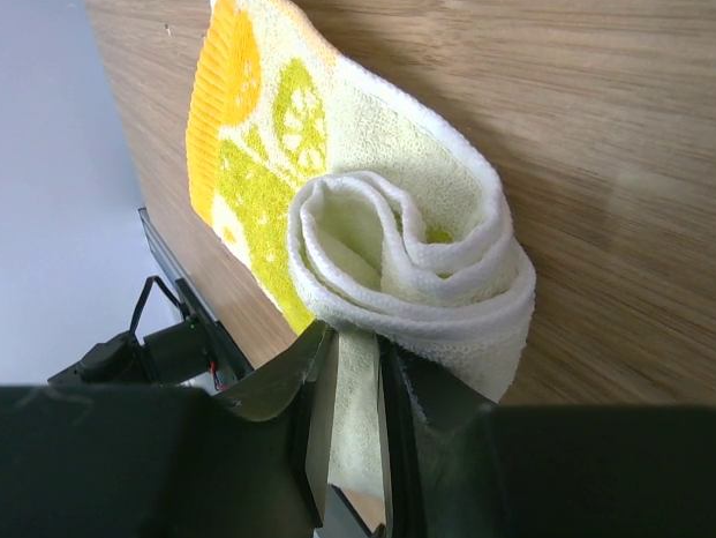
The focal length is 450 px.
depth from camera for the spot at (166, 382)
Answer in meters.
about 0.472 m

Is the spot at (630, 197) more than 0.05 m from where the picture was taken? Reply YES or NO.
YES

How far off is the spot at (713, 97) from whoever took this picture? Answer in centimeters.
about 6.6 cm

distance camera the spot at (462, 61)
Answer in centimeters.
about 10.2 cm

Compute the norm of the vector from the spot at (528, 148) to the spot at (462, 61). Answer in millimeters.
about 26 mm

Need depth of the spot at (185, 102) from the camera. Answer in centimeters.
about 30.1 cm

